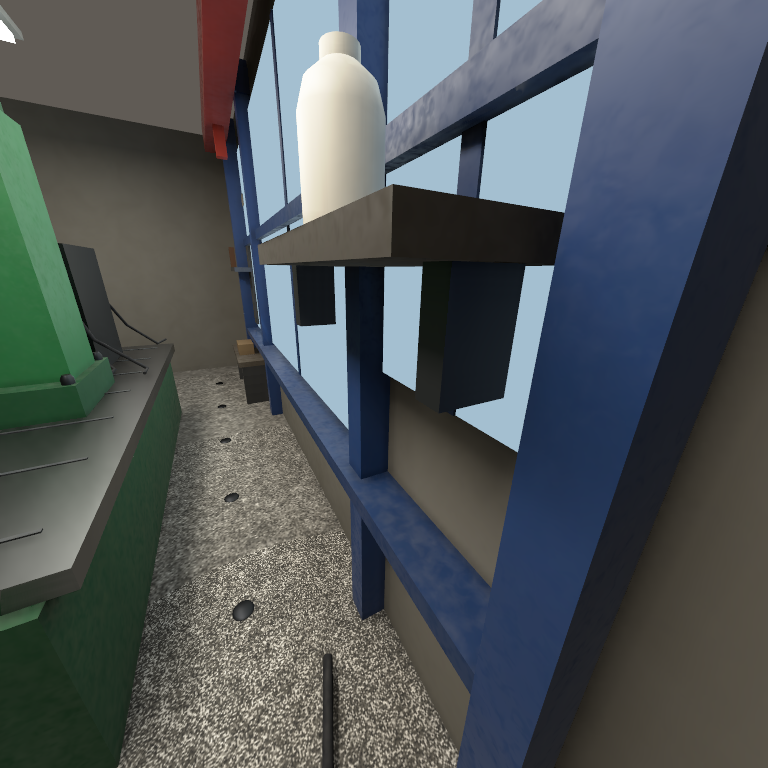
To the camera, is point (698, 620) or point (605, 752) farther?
point (605, 752)

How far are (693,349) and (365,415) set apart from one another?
906 millimetres

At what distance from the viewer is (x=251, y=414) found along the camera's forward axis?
3564 millimetres

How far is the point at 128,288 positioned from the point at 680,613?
5880mm

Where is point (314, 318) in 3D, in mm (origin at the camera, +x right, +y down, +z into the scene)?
(-247, -232, 1090)

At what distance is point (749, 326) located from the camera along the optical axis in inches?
13.59

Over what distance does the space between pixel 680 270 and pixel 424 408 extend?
72.5 cm

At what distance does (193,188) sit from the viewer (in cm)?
435.4

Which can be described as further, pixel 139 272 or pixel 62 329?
pixel 139 272

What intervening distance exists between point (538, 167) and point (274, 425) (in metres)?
3.269

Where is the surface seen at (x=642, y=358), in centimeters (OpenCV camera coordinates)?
(24.2, -2.4, 28.8)

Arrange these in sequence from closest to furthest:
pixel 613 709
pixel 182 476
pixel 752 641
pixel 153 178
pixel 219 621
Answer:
pixel 752 641 → pixel 613 709 → pixel 219 621 → pixel 182 476 → pixel 153 178

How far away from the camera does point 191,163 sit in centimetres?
426.2

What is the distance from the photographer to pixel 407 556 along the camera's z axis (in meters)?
0.882

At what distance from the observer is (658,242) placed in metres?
0.266

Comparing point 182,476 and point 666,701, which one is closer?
point 666,701

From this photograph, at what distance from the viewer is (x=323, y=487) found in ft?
7.619

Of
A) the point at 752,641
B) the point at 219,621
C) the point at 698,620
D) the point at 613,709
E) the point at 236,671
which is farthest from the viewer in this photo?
the point at 219,621

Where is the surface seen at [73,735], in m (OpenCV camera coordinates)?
(-0.937, 1.061, 0.928)

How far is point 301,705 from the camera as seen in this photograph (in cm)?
119.2

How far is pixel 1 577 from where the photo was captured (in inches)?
31.51

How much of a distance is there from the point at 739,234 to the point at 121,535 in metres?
2.015

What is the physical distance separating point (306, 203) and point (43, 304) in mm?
1771
